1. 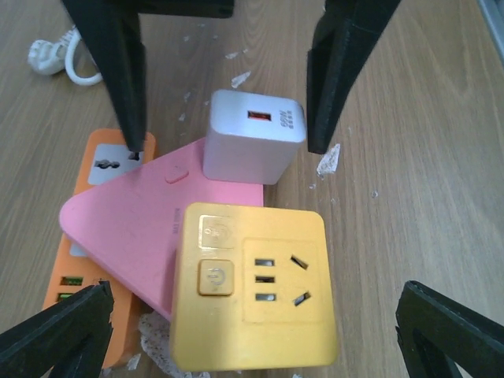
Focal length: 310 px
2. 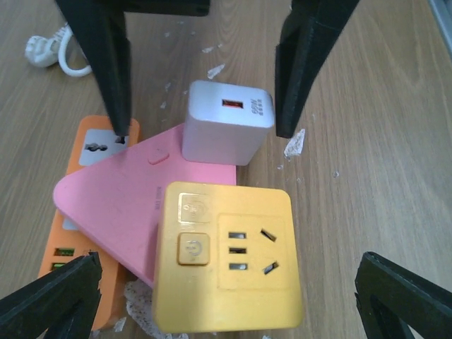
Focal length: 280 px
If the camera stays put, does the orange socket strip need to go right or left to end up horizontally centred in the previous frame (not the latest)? right
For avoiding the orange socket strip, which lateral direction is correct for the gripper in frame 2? right
